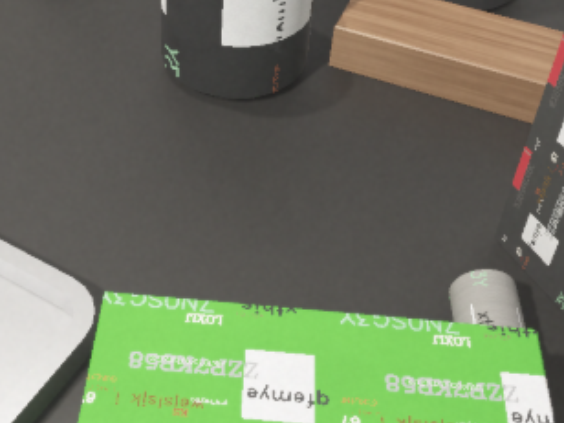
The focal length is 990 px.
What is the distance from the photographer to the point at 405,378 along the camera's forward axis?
302 mm

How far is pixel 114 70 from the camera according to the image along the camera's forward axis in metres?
0.502

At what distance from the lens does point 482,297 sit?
389 millimetres

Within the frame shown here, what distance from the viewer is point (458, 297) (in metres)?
0.396

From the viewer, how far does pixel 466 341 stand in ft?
1.027

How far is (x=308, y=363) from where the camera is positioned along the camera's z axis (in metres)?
0.302

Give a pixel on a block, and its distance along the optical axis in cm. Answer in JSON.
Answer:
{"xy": [445, 50], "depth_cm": 49.2}
